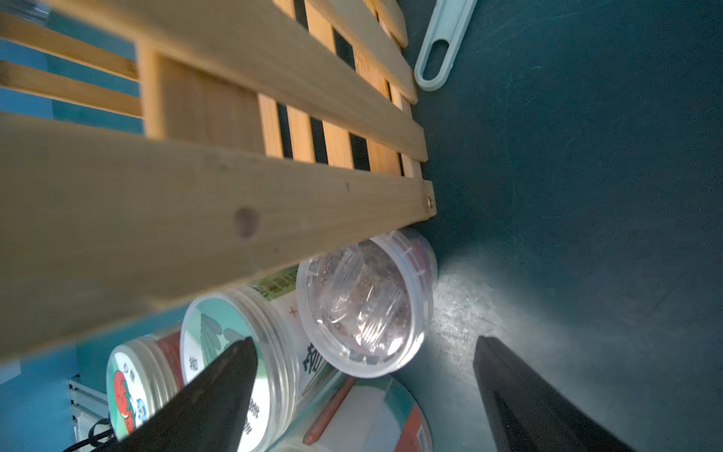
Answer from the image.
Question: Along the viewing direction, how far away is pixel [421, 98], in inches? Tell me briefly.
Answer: The distance from the camera to pixel [421, 98] is 7 in.

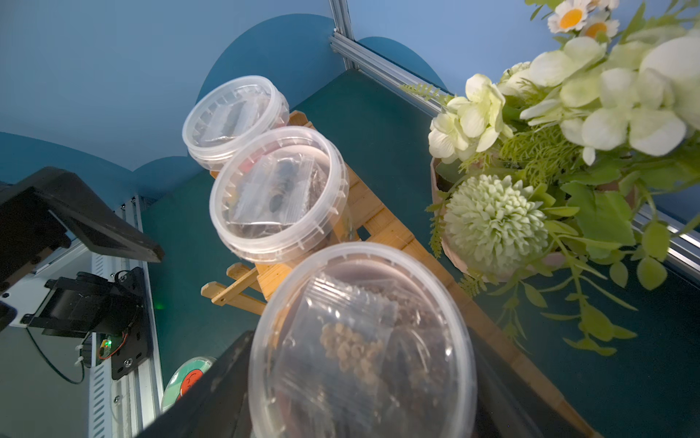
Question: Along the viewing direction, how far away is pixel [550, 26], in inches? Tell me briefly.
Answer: The distance from the camera to pixel [550, 26] is 6 in.

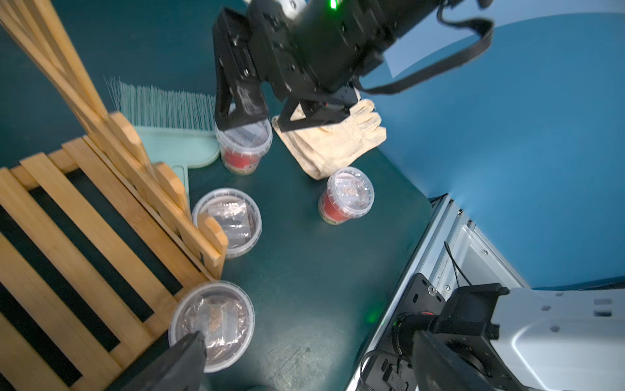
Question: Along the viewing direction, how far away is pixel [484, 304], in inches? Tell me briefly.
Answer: The distance from the camera to pixel [484, 304] is 9 in.

